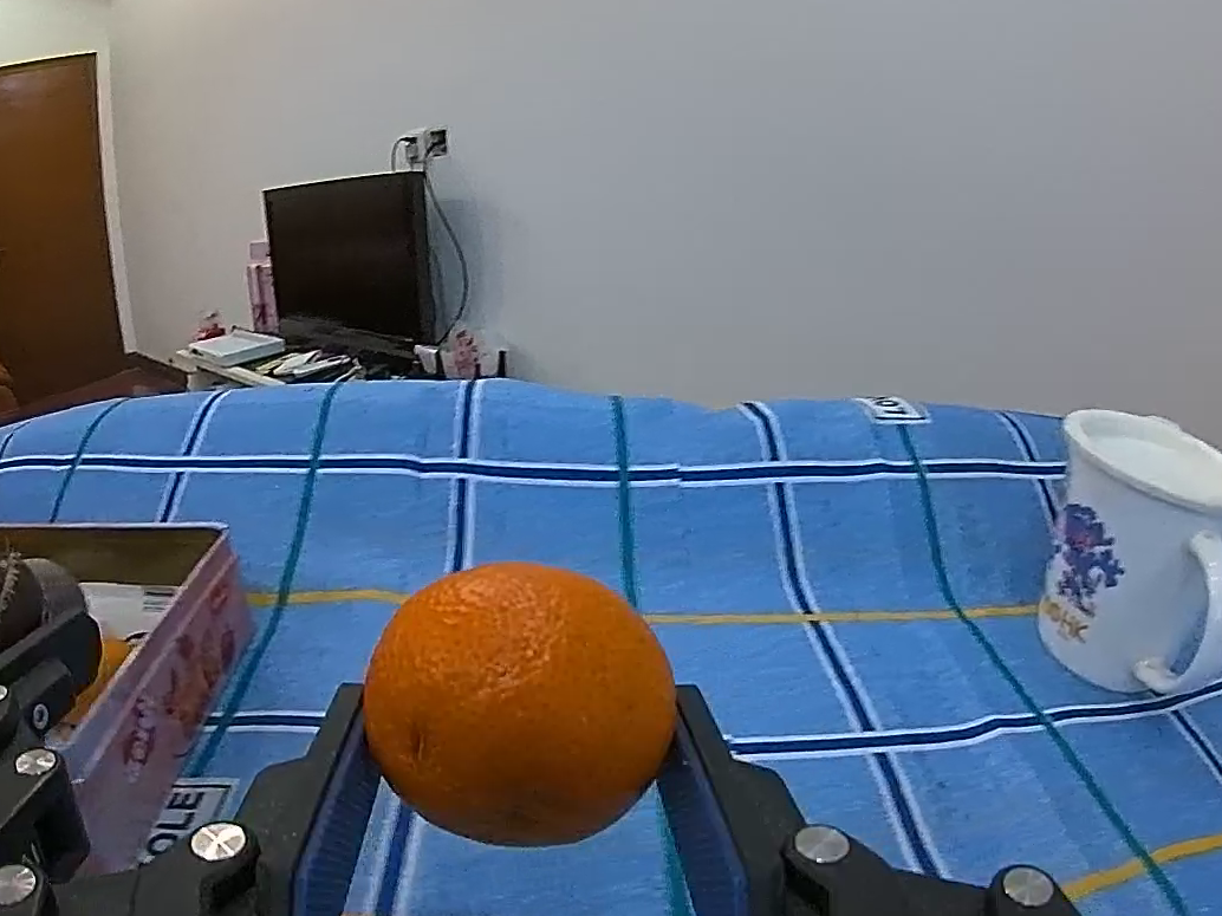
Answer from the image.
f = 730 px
So how far away from us is the orange located at x=520, y=695 in this picture? I need it in meters. Leave out the unit.
0.094
Set the gripper width for the orange located at x=520, y=695: how wide is it? I need it in meters. Leave out the unit.
0.045
Tell me the distance between the camera and the black television located at x=350, y=253. I need it in meters. Leave out the unit.
1.864
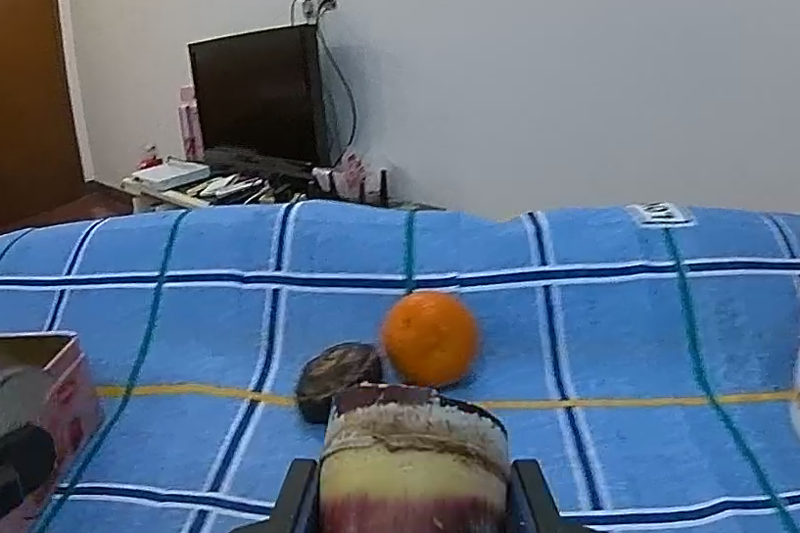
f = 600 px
So how far away from us is the blue checked cloth located at x=165, y=294 in this picture? I need it in meters. Leave out the unit.
0.350
Tell me the distance between the camera and the orange located at x=427, y=333. I need it in meters. Leave out the unit.
0.290
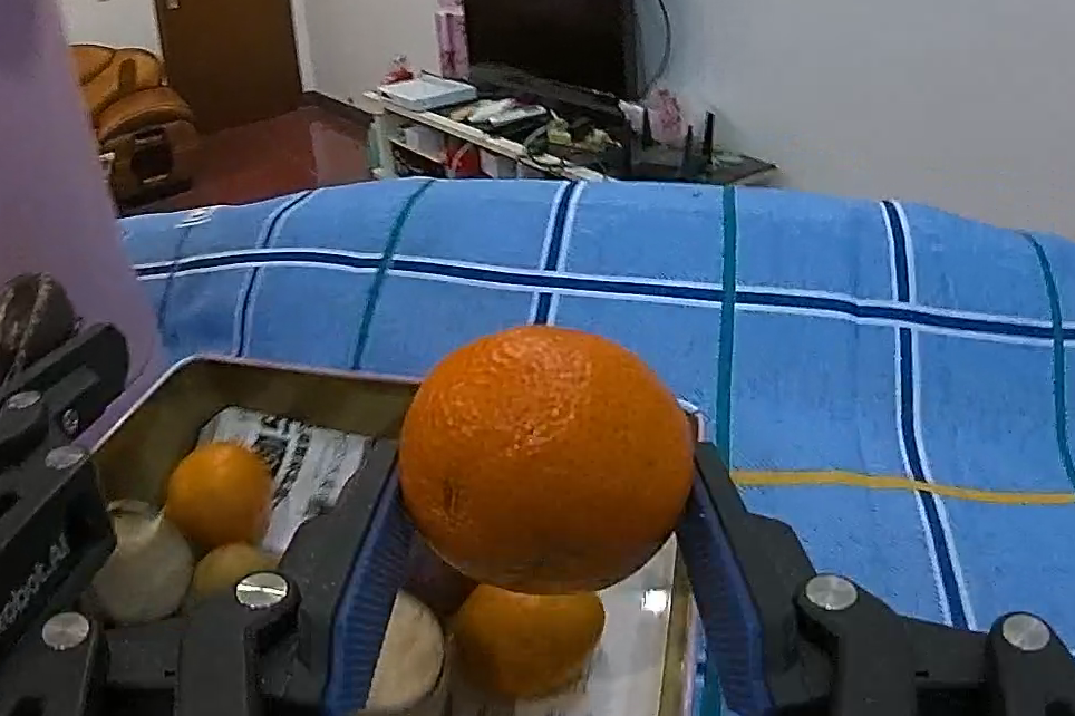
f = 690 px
So how far away from us is the orange located at x=546, y=452 in this picture? I need it in meters. Leave out the unit.
0.094
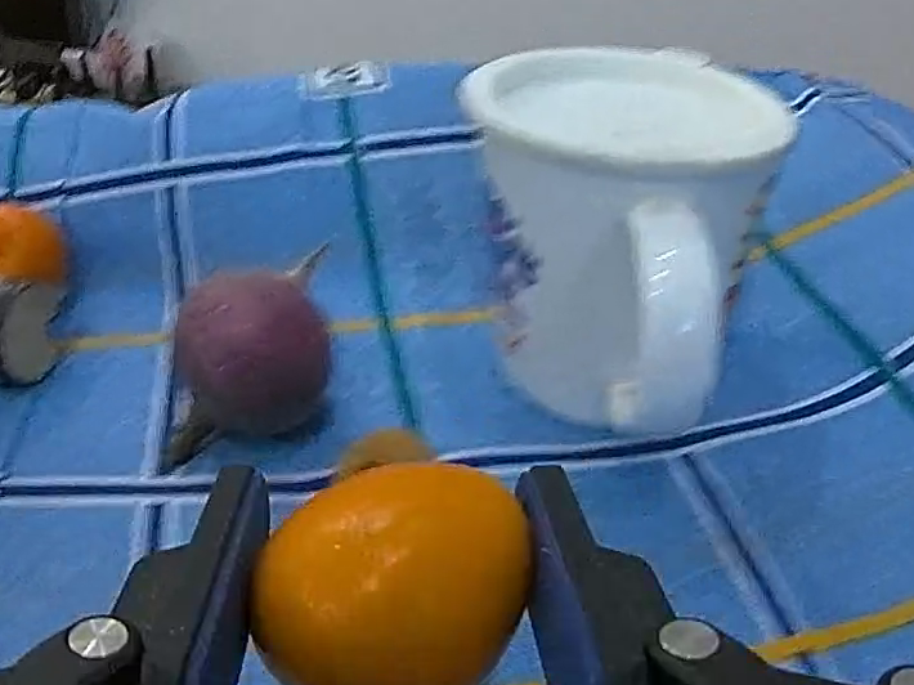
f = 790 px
So how far away from us is the orange located at x=386, y=601 in this picture? I need it in meters. Leave out the unit.
0.090
